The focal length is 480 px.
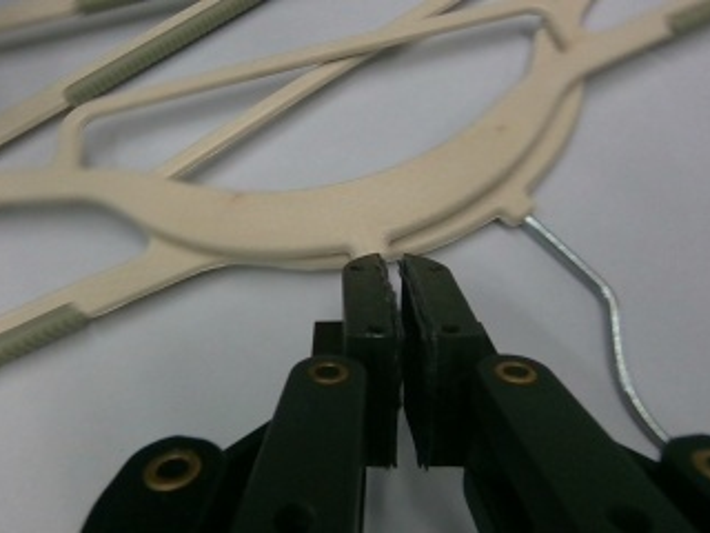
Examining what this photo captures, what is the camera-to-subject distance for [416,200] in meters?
0.12

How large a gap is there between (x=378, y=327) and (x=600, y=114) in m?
0.10

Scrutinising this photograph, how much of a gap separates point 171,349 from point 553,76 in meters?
0.13

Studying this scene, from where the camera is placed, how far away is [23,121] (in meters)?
0.15

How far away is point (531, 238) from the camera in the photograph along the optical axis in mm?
121

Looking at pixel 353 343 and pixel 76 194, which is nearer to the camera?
pixel 353 343

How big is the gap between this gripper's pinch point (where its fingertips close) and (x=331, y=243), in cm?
1.8

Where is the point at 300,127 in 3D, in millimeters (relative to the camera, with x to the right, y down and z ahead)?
(-16, -41, 144)

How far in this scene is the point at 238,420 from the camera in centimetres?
10.7

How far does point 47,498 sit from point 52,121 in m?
0.11

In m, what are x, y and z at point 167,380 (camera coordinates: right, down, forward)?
(-0.044, 0.027, 0.112)

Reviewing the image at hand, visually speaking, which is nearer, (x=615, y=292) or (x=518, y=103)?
(x=615, y=292)

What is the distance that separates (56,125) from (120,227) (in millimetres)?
50

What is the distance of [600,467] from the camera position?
5.1 centimetres

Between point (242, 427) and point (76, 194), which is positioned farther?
point (76, 194)

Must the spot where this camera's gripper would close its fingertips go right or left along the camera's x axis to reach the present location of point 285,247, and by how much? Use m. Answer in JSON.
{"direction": "left", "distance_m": 0.025}

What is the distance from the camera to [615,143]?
0.431 feet

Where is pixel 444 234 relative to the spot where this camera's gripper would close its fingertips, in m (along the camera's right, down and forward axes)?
(0.015, -0.014, 0.008)

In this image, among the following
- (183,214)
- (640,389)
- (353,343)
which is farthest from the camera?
(183,214)

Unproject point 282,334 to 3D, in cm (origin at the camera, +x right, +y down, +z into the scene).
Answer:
(-1.7, 1.6, 11.5)

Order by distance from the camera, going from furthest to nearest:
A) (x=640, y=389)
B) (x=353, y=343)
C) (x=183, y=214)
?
(x=183, y=214) > (x=640, y=389) > (x=353, y=343)

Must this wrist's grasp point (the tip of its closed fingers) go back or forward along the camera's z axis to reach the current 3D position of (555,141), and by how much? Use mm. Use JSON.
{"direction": "forward", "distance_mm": 18}

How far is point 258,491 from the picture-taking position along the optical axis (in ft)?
0.16

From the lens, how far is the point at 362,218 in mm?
110

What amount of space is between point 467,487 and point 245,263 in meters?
0.07

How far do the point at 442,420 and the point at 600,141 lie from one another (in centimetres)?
9.9

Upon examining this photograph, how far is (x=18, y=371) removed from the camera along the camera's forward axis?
0.12m
